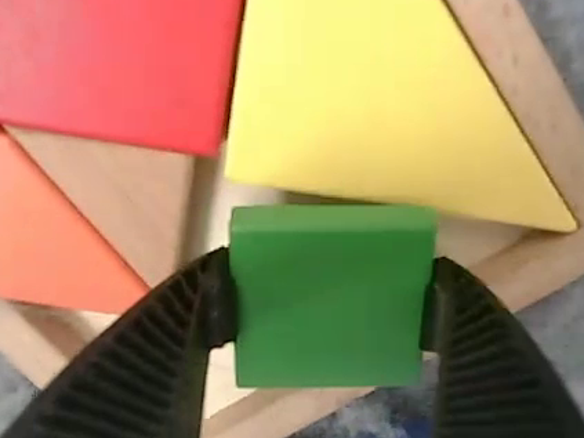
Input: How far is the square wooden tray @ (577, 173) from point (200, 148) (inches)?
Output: 2.8 inches
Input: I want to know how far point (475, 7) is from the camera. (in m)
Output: 0.106 metres
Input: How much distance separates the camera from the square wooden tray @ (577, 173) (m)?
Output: 0.119 metres
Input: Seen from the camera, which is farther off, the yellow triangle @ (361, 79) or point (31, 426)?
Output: the yellow triangle @ (361, 79)
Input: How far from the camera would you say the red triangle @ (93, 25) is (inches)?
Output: 4.2 inches
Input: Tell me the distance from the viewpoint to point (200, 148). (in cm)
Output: 11.5 centimetres
